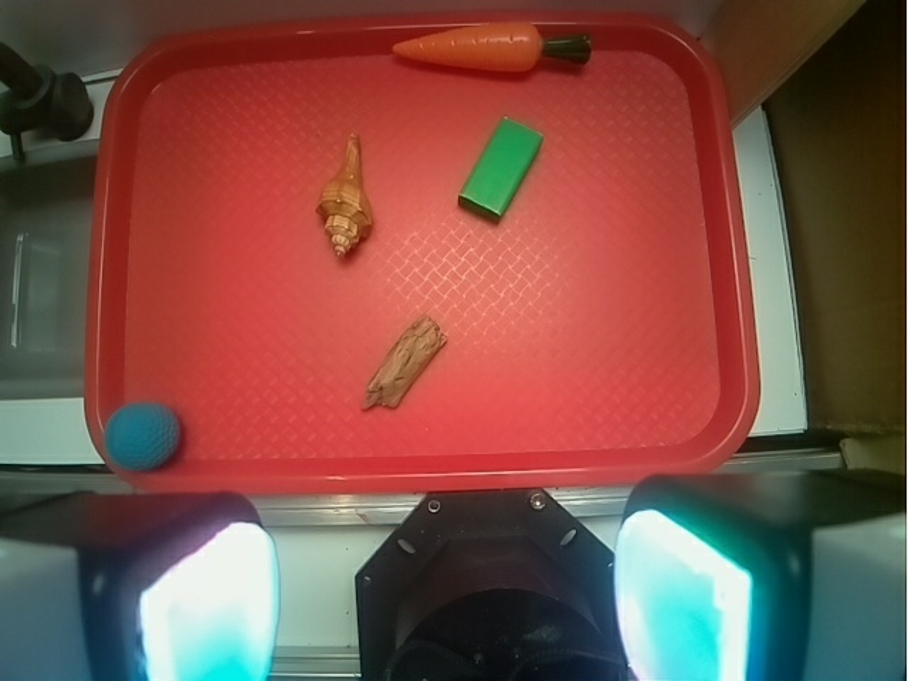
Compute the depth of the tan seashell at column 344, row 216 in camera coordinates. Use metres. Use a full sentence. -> The distance from the camera to the tan seashell at column 344, row 216 is 0.275 m.
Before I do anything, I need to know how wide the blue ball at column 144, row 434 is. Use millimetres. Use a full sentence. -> Side to side, the width of the blue ball at column 144, row 434 is about 44 mm.
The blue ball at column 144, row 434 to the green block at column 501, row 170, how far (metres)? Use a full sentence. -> The distance from the blue ball at column 144, row 434 to the green block at column 501, row 170 is 0.268 m.
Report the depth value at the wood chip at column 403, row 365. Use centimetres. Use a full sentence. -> Looking through the camera, the wood chip at column 403, row 365 is about 27.9 cm away.
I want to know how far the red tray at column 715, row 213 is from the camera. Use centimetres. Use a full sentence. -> From where the picture was taken, the red tray at column 715, row 213 is about 28.8 cm away.
